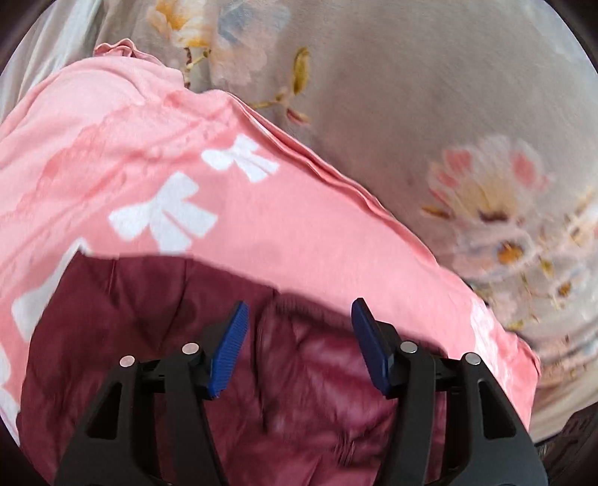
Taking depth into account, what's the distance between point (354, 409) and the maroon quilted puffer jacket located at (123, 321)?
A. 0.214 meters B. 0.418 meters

A. 0.214 meters

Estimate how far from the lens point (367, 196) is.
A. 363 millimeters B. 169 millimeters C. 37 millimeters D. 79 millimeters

A. 363 millimeters

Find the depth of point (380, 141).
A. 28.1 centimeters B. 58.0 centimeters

A. 28.1 centimeters

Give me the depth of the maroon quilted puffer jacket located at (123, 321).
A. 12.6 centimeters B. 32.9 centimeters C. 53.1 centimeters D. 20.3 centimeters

A. 12.6 centimeters

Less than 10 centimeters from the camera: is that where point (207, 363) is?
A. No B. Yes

B. Yes

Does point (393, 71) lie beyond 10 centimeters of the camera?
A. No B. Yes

B. Yes

